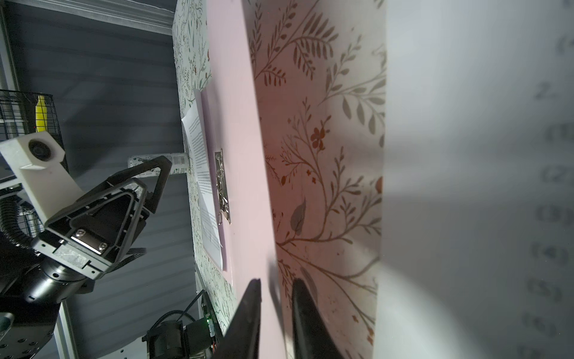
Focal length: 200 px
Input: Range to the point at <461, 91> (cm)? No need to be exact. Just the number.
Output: 6
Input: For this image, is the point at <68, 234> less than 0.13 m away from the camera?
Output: no
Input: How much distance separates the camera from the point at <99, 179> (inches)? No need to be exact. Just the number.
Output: 23
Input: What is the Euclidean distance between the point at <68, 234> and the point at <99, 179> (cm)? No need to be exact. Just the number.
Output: 54
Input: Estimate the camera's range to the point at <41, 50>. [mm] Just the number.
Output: 504
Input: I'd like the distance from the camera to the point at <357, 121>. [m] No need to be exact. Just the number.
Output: 0.10
